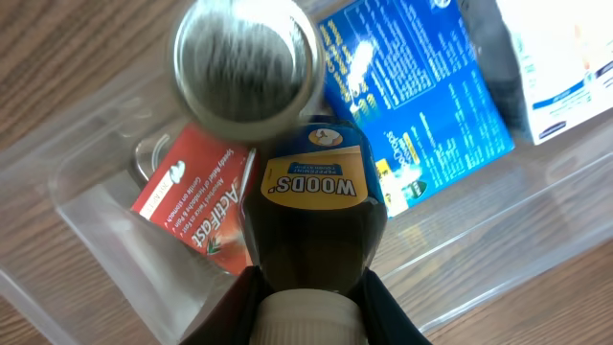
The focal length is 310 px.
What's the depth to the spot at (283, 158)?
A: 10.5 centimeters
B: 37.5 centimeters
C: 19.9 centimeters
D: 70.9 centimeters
A
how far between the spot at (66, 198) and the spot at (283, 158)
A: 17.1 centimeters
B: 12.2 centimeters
A
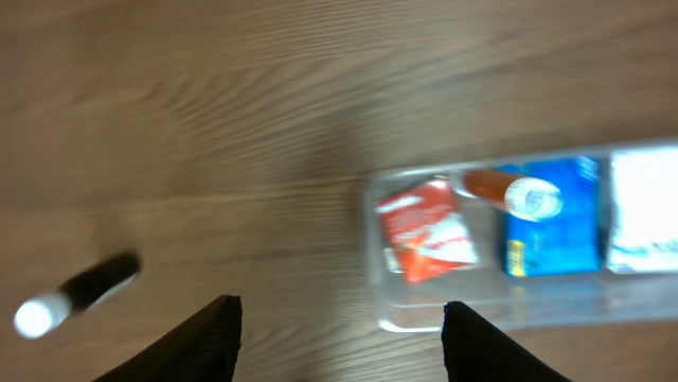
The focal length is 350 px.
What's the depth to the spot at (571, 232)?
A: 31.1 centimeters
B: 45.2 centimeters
A
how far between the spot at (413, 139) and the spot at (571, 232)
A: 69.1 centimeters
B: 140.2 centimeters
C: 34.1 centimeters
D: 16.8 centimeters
D
